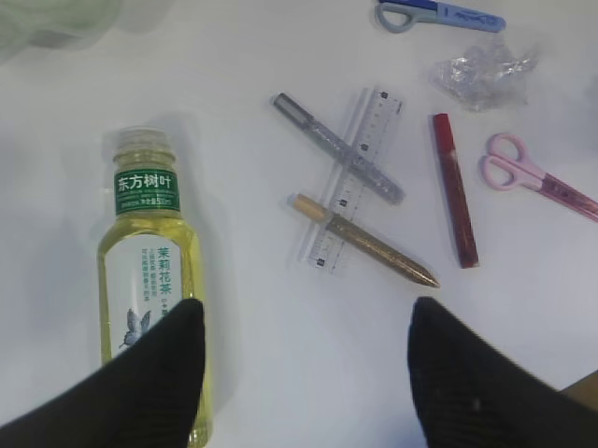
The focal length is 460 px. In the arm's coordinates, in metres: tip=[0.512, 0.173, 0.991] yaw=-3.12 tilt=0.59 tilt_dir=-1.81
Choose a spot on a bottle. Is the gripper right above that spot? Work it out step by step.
Bottle: at (154, 290)
Where the gripper would land: (251, 312)
Error right in the picture: about -0.062 m
Error up in the picture: about 0.013 m
Picture right, in the arm's axes = (cos(yaw), sin(yaw)) = (cos(-3.12), sin(-3.12)) = (-1.000, -0.022)
Picture up, in the arm's axes = (-sin(yaw), cos(yaw)) = (0.022, -1.000)
Move = error right * picture right + error up * picture up = -0.062 * (-1.000, -0.022) + 0.013 * (0.022, -1.000) = (0.062, -0.012) m
Goal = tip + move = (0.512, 0.173) + (0.062, -0.012) = (0.574, 0.161) m
Distance to move = sqrt(0.062^2 + (-0.012)^2) = 0.063 m
Lined up (within 0.02 m)? 0.063 >= 0.02, so no
